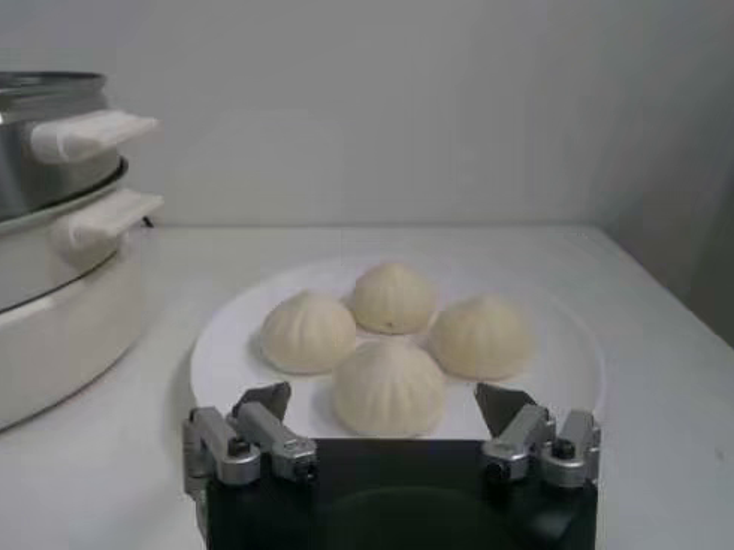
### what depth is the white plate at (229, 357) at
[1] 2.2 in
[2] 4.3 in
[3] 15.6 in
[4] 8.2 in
[3]

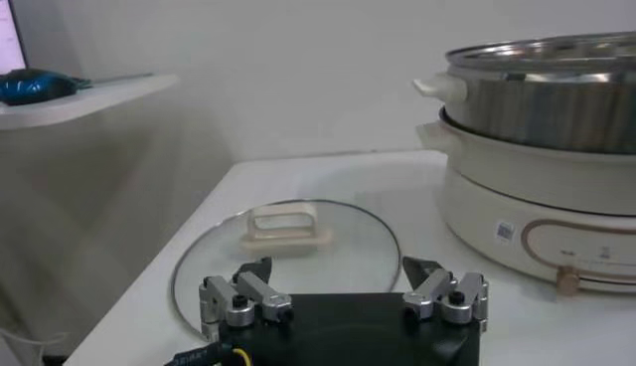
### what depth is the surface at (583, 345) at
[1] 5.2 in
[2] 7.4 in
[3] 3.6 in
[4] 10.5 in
[4]

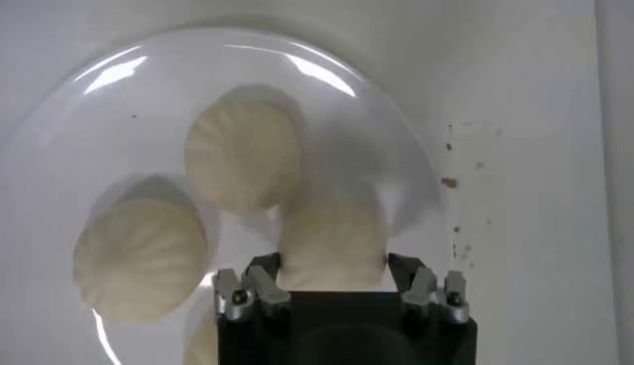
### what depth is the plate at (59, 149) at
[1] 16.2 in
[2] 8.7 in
[2]

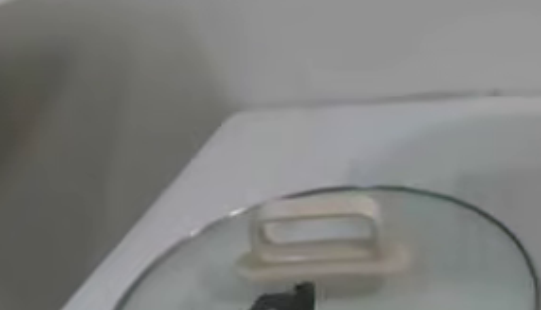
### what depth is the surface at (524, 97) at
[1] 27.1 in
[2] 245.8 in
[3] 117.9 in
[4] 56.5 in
[1]

